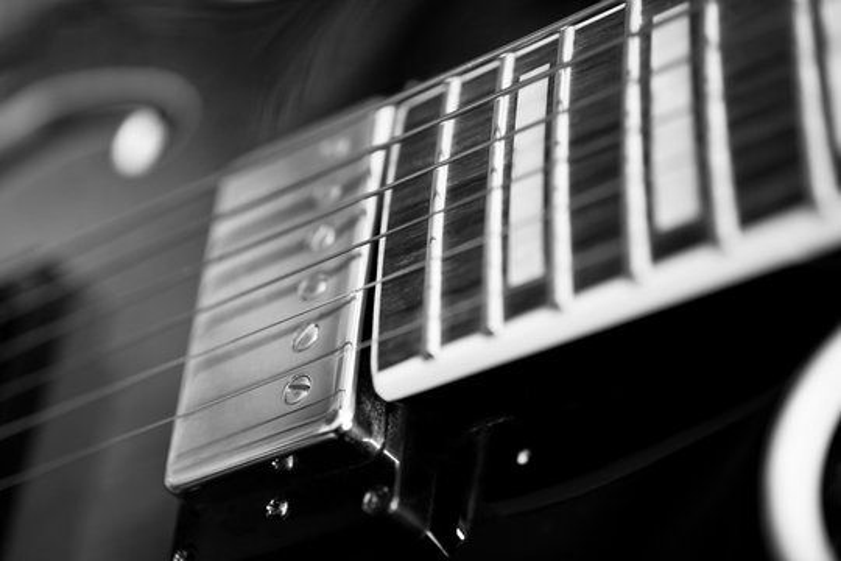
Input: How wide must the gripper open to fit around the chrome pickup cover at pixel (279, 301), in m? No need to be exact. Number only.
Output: 0.03
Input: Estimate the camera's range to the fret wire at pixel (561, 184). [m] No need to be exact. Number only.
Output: 0.28
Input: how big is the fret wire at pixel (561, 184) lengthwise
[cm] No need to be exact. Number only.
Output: 5
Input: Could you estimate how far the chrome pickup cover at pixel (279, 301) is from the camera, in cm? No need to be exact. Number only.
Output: 33
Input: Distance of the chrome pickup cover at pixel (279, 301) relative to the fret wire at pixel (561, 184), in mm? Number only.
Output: 77
